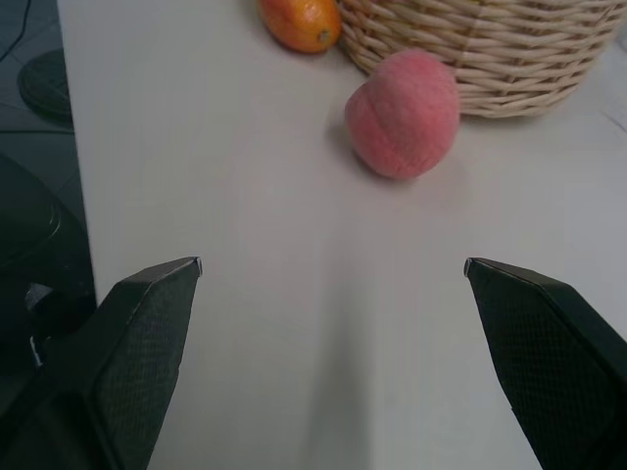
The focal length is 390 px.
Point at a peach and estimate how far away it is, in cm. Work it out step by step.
Position in the image: (404, 115)
Edge pixels: (364, 162), (449, 70)
Apparent span = √((449 - 364)² + (162 - 70)²) = 125 px
Actual span ≈ 6.2 cm
Depth = focal length · actual span / apparent span = 390 · 6.2 / 125 = 19.3 cm
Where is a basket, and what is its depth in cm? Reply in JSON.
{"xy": [489, 48], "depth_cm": 22.2}
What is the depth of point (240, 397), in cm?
13.7
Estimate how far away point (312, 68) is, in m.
0.27
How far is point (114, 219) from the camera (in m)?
0.18
